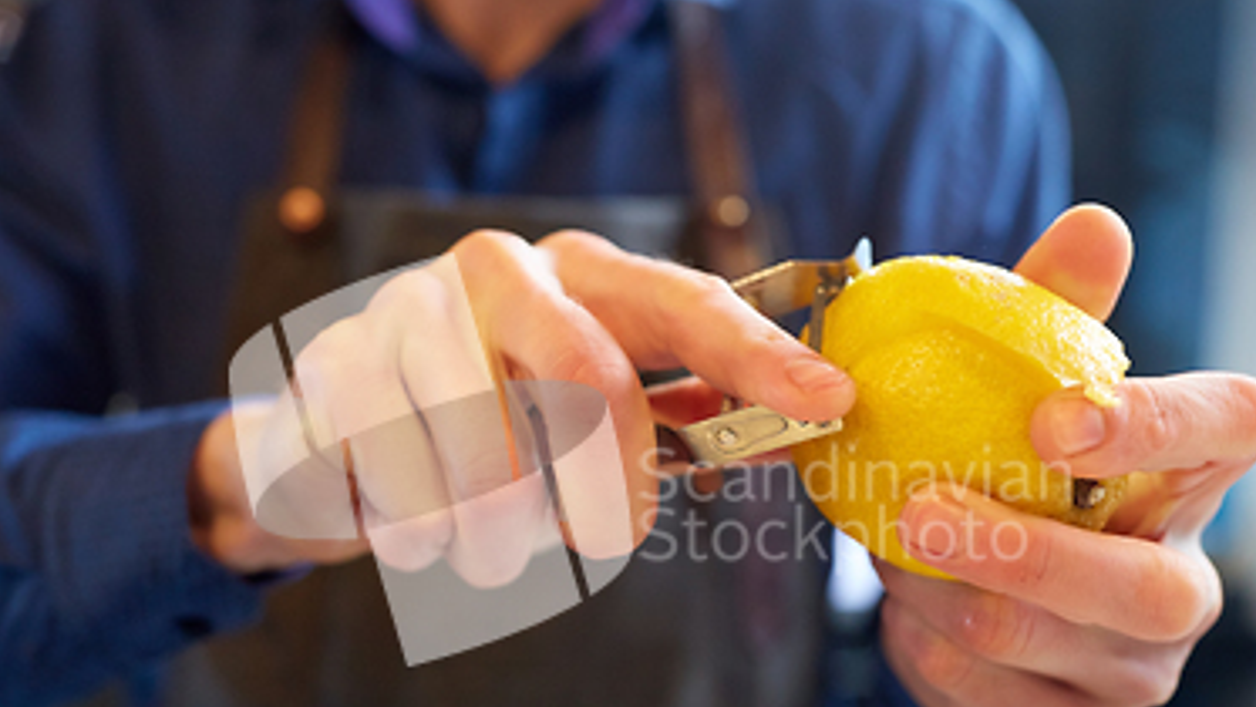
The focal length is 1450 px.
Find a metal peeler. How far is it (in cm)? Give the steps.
Position in the image: (762, 419)
Edges: (712, 466), (863, 240)
Size in the image = √((863 - 712)² + (466 - 240)²) = 272 px
True size ≈ 6.3 cm
Distance = focal length · true size / size in the image = 1450 · 6.3 / 272 = 33.6 cm
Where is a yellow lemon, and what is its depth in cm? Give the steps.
Position in the image: (954, 398)
Edges: (806, 483), (1096, 321)
Size in the image = √((1096 - 806)² + (483 - 321)²) = 332 px
True size ≈ 7.5 cm
Distance = focal length · true size / size in the image = 1450 · 7.5 / 332 = 32.8 cm
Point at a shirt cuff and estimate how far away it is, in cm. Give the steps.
Position in the image: (149, 540)
Edges: (133, 415), (170, 651)
Size in the image = √((170 - 133)² + (651 - 415)²) = 239 px
True size ≈ 7.5 cm
Distance = focal length · true size / size in the image = 1450 · 7.5 / 239 = 45.5 cm
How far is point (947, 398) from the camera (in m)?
0.33
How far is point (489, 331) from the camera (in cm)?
34.6
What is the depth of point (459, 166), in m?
0.63
